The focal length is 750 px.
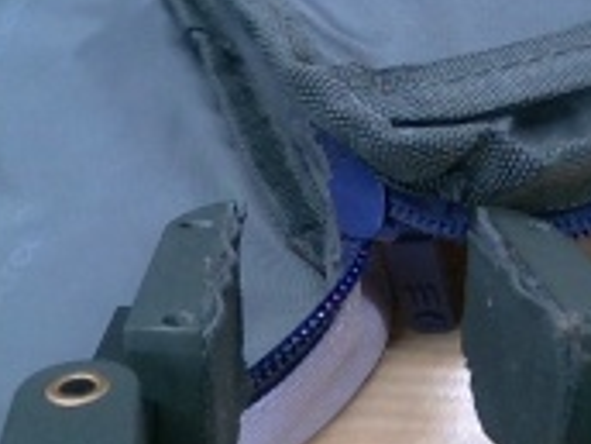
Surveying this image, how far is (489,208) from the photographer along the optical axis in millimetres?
96

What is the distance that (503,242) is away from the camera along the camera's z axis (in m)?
0.089

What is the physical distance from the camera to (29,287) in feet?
0.564

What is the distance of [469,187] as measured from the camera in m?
0.096

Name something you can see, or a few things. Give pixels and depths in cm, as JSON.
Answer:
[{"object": "blue zipper", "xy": [376, 218], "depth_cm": 9.8}]

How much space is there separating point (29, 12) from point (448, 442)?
6.70 inches

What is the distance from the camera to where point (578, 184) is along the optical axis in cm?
9.4

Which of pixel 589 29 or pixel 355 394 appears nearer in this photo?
pixel 589 29

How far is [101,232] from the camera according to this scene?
0.172 metres

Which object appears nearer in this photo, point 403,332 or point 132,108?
point 403,332

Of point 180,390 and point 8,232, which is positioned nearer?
point 180,390

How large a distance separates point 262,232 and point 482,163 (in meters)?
0.067

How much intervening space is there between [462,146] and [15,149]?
13.9 cm

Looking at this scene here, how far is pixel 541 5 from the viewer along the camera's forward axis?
111 mm

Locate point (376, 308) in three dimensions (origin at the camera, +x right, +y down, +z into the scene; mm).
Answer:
(14, 15, 127)

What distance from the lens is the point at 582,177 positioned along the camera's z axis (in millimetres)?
93

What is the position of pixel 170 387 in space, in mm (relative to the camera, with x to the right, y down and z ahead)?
(-12, 16, 73)

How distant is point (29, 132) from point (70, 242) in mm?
40
